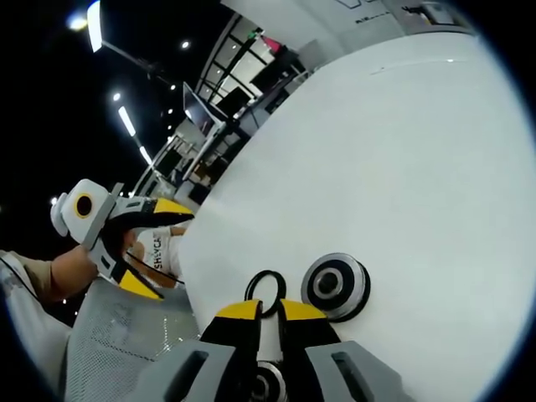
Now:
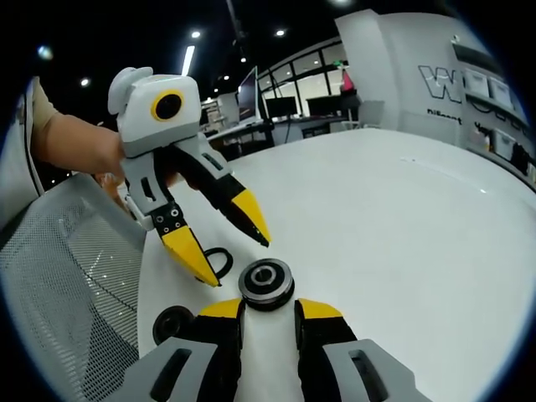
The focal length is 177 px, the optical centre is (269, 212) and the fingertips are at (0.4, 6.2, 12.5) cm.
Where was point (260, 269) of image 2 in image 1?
[321, 276]
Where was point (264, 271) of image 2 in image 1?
[326, 278]
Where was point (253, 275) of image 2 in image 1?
[315, 288]
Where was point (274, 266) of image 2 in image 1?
[335, 265]
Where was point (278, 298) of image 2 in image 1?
[358, 303]
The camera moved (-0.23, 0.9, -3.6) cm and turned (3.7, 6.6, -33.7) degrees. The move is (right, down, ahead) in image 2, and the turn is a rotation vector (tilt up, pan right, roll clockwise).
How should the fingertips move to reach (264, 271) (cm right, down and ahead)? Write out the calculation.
In image 1: (326, 278)
Lens distortion: too large to triangulate
Depth by eye ≈ 13.4 cm
Right of the camera = (x - centre x) * depth / focal length = (264 - 269) * 13.4 / 177 = -0.4 cm
Down from the camera = (y - centre y) * depth / focal length = (271 - 212) * 13.4 / 177 = 4.5 cm
From the fingertips = (right, down, depth) - fingertips = (-0.4, 4.5, 13.4) - (0.4, 6.2, 12.5) = (-0.8, -1.7, 0.9) cm
Would closing now pinch that exact spot? maybe
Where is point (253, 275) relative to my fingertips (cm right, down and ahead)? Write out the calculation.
In image 1: (315, 288)
Lens distortion: too large to triangulate
Depth by eye ≈ 13.2 cm
Right of the camera = (x - centre x) * depth / focal length = (253 - 269) * 13.2 / 177 = -1.2 cm
Down from the camera = (y - centre y) * depth / focal length = (275 - 212) * 13.2 / 177 = 4.7 cm
From the fingertips = (right, down, depth) - fingertips = (-1.2, 4.7, 13.2) - (0.4, 6.2, 12.5) = (-1.6, -1.5, 0.7) cm
Would closing now pinch that exact spot? maybe
